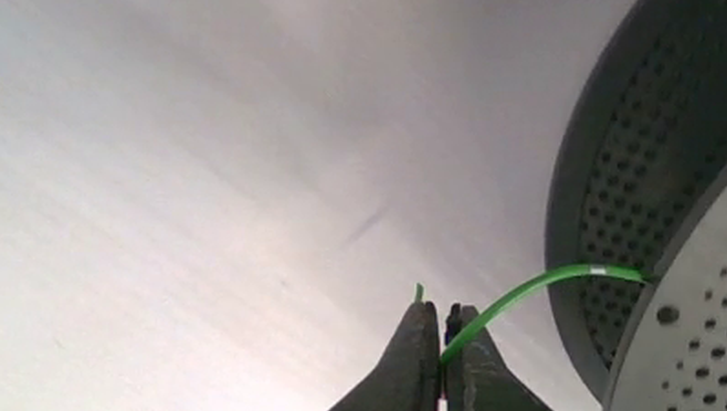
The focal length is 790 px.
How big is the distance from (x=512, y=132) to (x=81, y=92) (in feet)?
0.306

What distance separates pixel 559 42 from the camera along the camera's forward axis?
0.537 feet

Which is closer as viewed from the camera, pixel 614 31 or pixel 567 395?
pixel 614 31

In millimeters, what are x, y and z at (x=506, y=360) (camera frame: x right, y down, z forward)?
(40, 43, 211)

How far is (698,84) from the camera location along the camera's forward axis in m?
0.163

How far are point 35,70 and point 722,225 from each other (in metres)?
0.139

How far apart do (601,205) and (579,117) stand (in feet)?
0.075

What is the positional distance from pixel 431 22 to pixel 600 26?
0.116ft

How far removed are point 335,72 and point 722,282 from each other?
0.300 feet

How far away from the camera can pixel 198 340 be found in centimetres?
21.0

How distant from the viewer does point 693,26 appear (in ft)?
0.517

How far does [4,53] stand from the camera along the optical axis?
17.1cm

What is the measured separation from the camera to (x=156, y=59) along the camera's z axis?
170 mm

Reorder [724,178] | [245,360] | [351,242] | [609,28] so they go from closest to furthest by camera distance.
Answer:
[724,178]
[609,28]
[351,242]
[245,360]

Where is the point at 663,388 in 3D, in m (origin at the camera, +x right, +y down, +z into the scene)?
(0.050, 0.030, 0.125)

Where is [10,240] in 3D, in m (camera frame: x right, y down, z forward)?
(-0.083, 0.008, 0.195)

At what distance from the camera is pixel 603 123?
171 millimetres

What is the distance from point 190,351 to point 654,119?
0.131 m

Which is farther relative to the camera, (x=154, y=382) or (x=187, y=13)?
(x=154, y=382)

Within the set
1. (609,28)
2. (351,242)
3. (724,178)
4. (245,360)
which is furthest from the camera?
(245,360)

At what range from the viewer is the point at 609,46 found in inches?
6.43

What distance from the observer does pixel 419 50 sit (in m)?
0.166

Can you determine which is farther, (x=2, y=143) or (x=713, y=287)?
(x=2, y=143)
